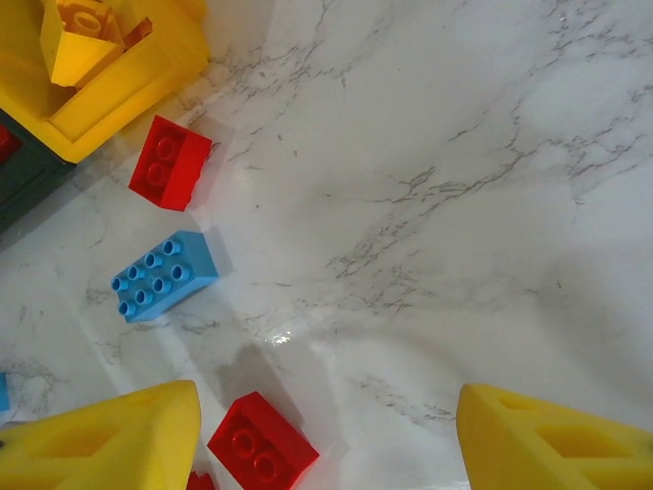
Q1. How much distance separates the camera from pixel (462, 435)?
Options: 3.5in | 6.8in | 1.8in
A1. 3.5in

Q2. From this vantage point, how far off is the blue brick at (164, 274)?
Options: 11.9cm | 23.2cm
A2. 23.2cm

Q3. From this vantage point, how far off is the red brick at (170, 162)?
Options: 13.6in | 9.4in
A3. 9.4in

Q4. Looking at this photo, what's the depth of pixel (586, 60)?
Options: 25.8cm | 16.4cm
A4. 16.4cm

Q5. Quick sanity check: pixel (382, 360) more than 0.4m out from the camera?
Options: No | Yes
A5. No

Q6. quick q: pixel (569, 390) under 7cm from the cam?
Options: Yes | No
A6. No

